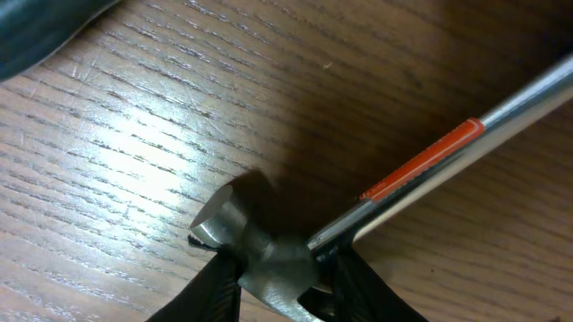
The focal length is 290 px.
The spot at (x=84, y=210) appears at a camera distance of 9.2 cm.
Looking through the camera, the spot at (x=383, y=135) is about 8.2 cm away.
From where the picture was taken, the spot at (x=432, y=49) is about 7.3 cm away.
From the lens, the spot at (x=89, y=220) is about 9.3 cm away.
